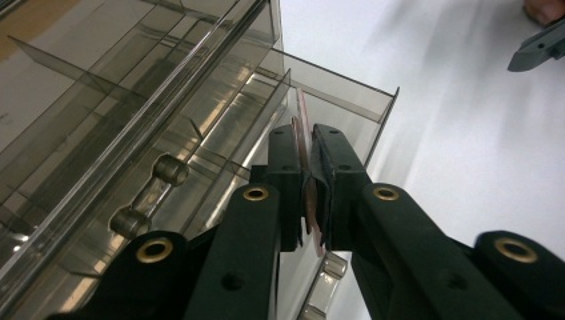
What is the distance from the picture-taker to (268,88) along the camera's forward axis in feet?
0.613

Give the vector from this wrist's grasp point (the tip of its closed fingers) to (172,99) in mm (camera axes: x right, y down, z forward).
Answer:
(-53, -30, 0)

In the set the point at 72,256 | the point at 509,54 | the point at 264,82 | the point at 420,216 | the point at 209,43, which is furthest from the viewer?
the point at 509,54

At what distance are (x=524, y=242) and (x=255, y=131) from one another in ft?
0.506

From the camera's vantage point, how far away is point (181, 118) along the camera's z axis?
0.395ft

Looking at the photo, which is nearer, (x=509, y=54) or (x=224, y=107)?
(x=224, y=107)

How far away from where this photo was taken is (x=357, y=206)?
0.078m

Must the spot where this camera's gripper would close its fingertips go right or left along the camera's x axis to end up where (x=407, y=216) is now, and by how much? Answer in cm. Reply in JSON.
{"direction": "right", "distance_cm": 1.9}

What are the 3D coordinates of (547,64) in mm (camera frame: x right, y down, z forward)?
(218, -78, 236)

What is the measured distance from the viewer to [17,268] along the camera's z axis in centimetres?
8.6

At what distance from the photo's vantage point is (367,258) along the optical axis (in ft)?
0.246

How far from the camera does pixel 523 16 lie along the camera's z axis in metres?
0.263

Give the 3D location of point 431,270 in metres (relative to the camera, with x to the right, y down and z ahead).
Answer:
(0.028, 0.021, 0.053)

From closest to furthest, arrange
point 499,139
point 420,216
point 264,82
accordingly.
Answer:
point 420,216 < point 264,82 < point 499,139

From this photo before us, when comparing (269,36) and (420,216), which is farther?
(269,36)

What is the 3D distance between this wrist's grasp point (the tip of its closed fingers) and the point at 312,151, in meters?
0.012

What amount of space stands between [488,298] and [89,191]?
11.1 centimetres

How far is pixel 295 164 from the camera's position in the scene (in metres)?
0.088

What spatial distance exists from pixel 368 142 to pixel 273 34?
0.343ft

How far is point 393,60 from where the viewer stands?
251mm

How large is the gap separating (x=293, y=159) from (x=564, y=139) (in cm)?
22.8

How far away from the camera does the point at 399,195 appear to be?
0.076 m

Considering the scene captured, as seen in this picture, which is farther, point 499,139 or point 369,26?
point 369,26

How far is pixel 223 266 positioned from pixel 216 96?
0.326 feet

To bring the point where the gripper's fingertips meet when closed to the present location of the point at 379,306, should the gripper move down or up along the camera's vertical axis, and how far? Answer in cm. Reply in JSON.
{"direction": "down", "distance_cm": 2.8}

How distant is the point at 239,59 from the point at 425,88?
166 mm

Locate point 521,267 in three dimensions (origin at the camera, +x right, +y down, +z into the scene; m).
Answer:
(0.047, 0.021, 0.056)
